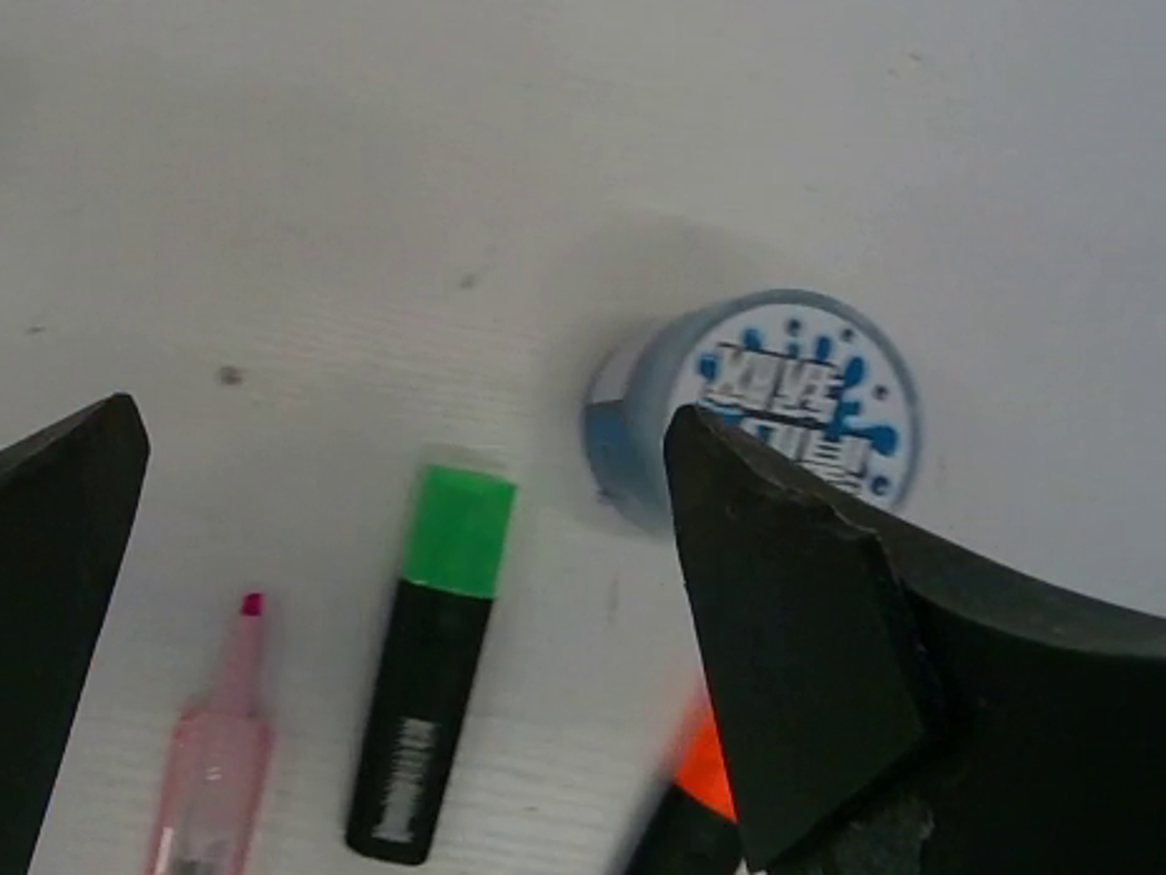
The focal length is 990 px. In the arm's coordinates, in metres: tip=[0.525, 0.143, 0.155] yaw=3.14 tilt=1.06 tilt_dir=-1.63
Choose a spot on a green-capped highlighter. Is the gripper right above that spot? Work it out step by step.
Green-capped highlighter: pixel (461, 511)
Where the gripper would land: (376, 454)
Gap right in the image: about 0.023 m
Gap up in the image: about -0.016 m
Image right, in the arm's axes = (cos(yaw), sin(yaw)) = (cos(3.14), sin(3.14)) = (-1.000, 0.002)
Image up, in the arm's axes = (-sin(yaw), cos(yaw)) = (-0.002, -1.000)
Move = gap right * image right + gap up * image up = 0.023 * (-1.000, 0.002) + (-0.016) * (-0.002, -1.000) = (-0.023, 0.016) m
New position = tip + move = (0.525, 0.143) + (-0.023, 0.016) = (0.502, 0.159) m
Distance to move = sqrt((-0.023)^2 + 0.016^2) = 0.028 m
Lined up (within 0.02 m)? 0.028 >= 0.02, so no
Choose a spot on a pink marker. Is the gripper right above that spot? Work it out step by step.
Pink marker: pixel (222, 737)
Where the gripper would land: (376, 454)
Gap right in the image: about -0.040 m
Gap up in the image: about -0.075 m
Image right, in the arm's axes = (cos(yaw), sin(yaw)) = (cos(3.14), sin(3.14)) = (-1.000, 0.002)
Image up, in the arm's axes = (-sin(yaw), cos(yaw)) = (-0.002, -1.000)
Move = gap right * image right + gap up * image up = -0.040 * (-1.000, 0.002) + (-0.075) * (-0.002, -1.000) = (0.040, 0.075) m
New position = tip + move = (0.525, 0.143) + (0.040, 0.075) = (0.565, 0.218) m
Distance to move = sqrt(0.040^2 + 0.075^2) = 0.085 m
Lined up (within 0.02 m)? 0.085 >= 0.02, so no
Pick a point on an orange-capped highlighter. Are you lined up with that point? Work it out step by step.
Orange-capped highlighter: pixel (684, 863)
Where the gripper would land: (376, 454)
Gap right in the image: about 0.084 m
Gap up in the image: about -0.109 m
Image right, in the arm's axes = (cos(yaw), sin(yaw)) = (cos(3.14), sin(3.14)) = (-1.000, 0.002)
Image up, in the arm's axes = (-sin(yaw), cos(yaw)) = (-0.002, -1.000)
Move = gap right * image right + gap up * image up = 0.084 * (-1.000, 0.002) + (-0.109) * (-0.002, -1.000) = (-0.084, 0.109) m
New position = tip + move = (0.525, 0.143) + (-0.084, 0.109) = (0.441, 0.252) m
Distance to move = sqrt((-0.084)^2 + 0.109^2) = 0.138 m
Lined up (within 0.02 m)? 0.138 >= 0.02, so no
